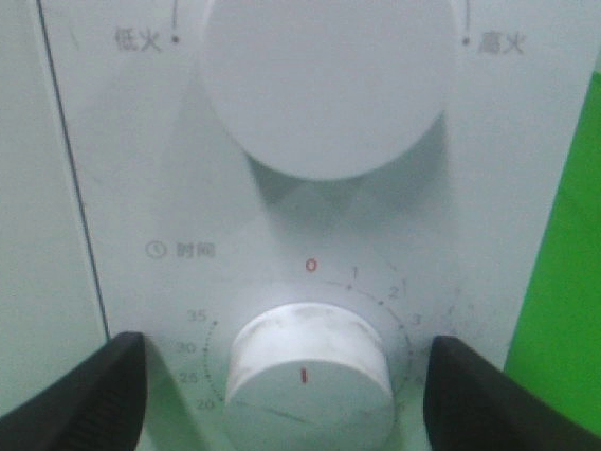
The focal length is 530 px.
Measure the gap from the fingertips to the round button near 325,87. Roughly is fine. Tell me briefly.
My estimate: 3 inches.

